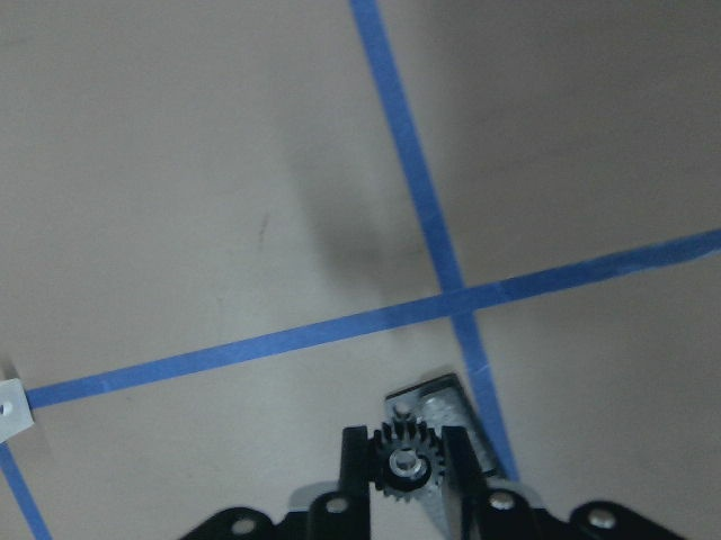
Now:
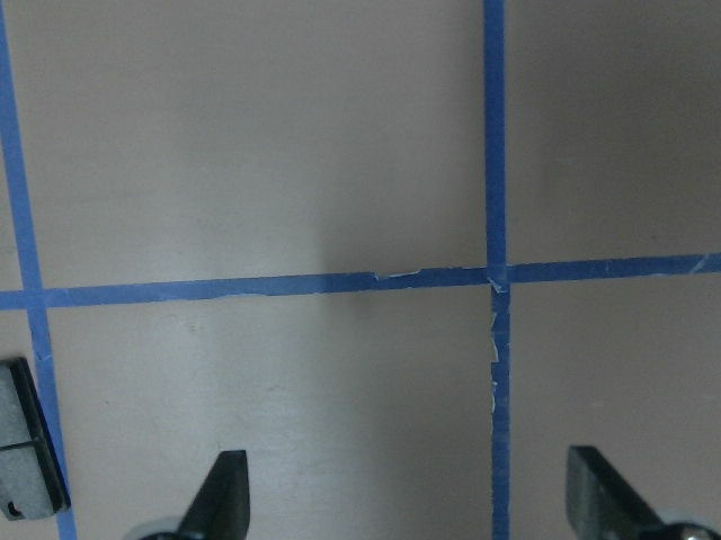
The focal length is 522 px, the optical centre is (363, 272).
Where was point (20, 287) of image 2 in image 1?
[439, 291]
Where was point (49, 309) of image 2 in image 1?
[477, 312]
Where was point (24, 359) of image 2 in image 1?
[455, 375]
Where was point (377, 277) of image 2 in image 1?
out of view
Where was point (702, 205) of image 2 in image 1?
out of view
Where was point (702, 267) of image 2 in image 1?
out of view
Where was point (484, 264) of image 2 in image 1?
out of view
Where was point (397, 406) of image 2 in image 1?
out of view
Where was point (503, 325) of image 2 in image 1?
out of view
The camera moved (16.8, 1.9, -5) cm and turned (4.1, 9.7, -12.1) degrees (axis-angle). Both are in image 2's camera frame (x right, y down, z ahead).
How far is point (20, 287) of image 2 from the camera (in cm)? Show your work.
In image 1: (439, 291)
Lens distortion: small
Corrected for the turn = (439, 291) rotated by (-4.1, -9.7, 12.1) degrees = (341, 334)
Shift in x = 341 − 20 = 321 px
Pixels from centre = 341 − 363 = -22 px
Depth = (focal length × move right − pixels from centre × move ahead) ÷ shift = (522 × 16.8 − (-22) × (-5)) ÷ 321 = (8769.6 − 110) ÷ 321 = 8659.6 ÷ 321 = 27.0 cm
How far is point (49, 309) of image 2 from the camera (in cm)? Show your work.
In image 1: (477, 312)
Lens distortion: small
Corrected for the turn = (477, 312) rotated by (-4.1, -9.7, 12.1) degrees = (373, 362)
Shift in x = 373 − 49 = 324 px
Pixels from centre = 373 − 363 = 10 px
Depth = (focal length × move right − pixels from centre × move ahead) ÷ shift = (522 × 16.8 − 10 × (-5)) ÷ 324 = (8769.6 − (-50)) ÷ 324 = 8819.6 ÷ 324 = 27.2 cm
